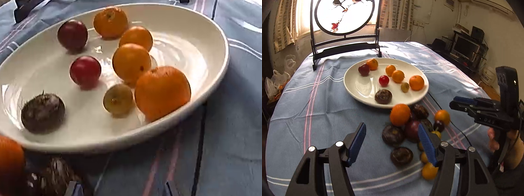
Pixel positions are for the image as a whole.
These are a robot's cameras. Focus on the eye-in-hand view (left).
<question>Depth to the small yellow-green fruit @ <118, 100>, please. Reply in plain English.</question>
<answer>0.253 m or so.</answer>
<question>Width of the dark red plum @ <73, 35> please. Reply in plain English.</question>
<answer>I'd say 0.039 m.</answer>
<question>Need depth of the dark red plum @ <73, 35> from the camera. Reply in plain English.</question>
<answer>Estimated at 0.344 m.</answer>
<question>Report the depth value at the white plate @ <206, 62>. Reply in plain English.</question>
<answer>Roughly 0.273 m.</answer>
